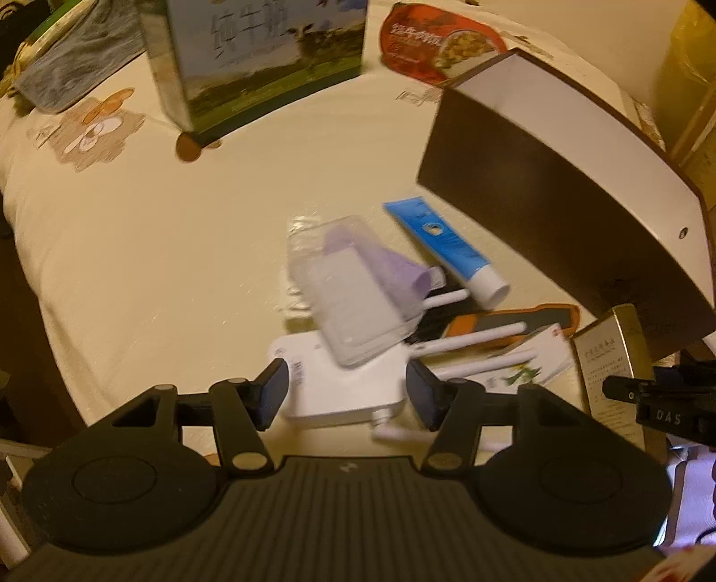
> Nearer to camera: the red food packet at column 430, row 45, or the point at column 524, row 363?
the point at column 524, row 363
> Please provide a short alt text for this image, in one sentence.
A black gripper faces a cluttered group of objects on a cream-coloured cloth.
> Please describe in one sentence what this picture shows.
A dark robotic gripper is positioned over a pale cloth-covered surface holding a pile of small household items, with several boxes and a food package placed around it.
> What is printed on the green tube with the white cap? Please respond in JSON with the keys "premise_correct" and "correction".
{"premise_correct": false, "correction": "The tube with the white cap is blue, not green."}
